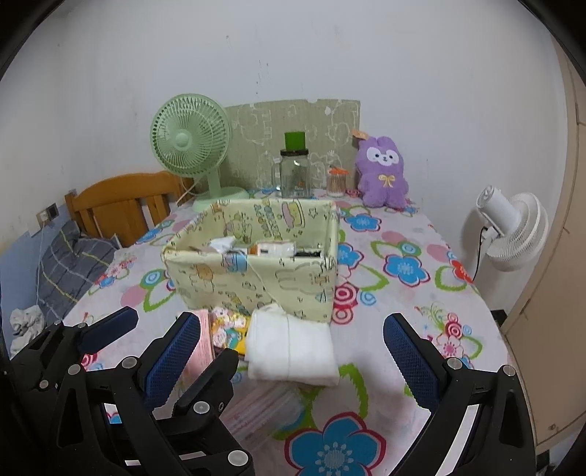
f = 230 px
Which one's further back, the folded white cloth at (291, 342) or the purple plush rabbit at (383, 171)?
purple plush rabbit

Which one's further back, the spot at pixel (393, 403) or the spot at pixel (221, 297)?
spot at pixel (221, 297)

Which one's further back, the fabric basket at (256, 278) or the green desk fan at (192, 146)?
green desk fan

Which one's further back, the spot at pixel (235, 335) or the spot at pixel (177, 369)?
spot at pixel (235, 335)

